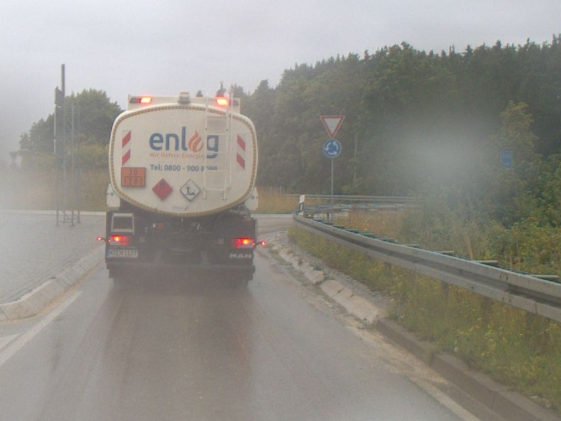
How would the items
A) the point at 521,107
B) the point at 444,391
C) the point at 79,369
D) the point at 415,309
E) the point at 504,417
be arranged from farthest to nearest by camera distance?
the point at 521,107
the point at 79,369
the point at 415,309
the point at 444,391
the point at 504,417

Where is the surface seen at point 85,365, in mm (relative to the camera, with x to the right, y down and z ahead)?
(-2544, 1930, 13690)

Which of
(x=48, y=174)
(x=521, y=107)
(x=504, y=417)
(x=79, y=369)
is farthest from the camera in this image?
(x=521, y=107)

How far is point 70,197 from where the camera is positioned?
45.2ft

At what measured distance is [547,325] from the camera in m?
9.94

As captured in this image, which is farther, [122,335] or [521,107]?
[521,107]

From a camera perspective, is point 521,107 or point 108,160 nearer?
point 108,160

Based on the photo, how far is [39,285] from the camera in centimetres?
1364

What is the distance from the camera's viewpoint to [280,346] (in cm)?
1669

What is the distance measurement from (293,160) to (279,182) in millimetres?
407

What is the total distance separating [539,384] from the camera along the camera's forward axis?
328 inches

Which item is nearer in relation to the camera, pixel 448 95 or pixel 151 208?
pixel 151 208

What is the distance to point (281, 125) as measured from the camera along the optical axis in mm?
16881

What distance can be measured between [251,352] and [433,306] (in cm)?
410

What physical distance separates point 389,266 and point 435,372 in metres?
7.99

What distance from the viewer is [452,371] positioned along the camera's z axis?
9.82 meters

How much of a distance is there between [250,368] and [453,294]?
406cm

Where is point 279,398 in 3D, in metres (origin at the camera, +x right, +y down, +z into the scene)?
(-0.02, 2.81, 16.76)

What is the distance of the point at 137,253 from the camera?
16661mm

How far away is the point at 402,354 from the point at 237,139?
655 centimetres

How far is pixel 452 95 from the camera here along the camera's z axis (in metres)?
80.7

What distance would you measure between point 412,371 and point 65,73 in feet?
28.1

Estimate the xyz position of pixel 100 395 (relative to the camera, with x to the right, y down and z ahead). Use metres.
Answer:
(-2.78, 2.74, 16.33)
